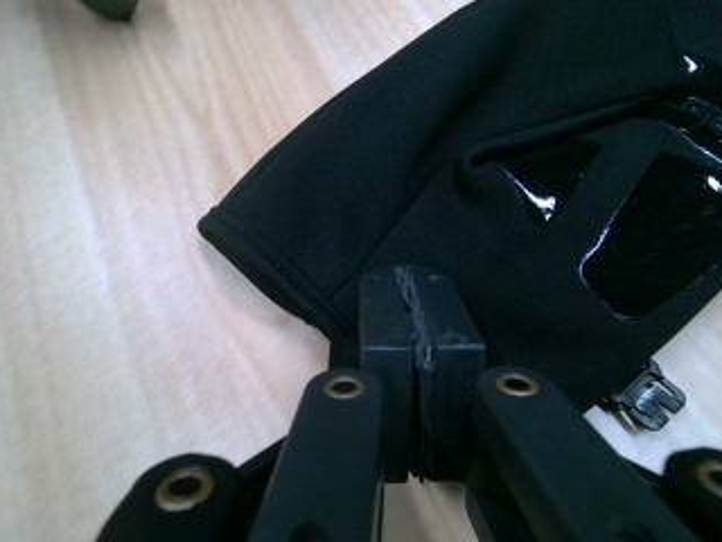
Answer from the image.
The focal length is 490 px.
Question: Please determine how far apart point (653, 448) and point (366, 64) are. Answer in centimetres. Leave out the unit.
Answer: 12.4

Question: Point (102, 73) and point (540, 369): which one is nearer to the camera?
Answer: point (540, 369)

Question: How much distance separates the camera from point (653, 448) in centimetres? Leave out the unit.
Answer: 9.3

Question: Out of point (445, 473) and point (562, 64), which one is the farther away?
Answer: point (562, 64)

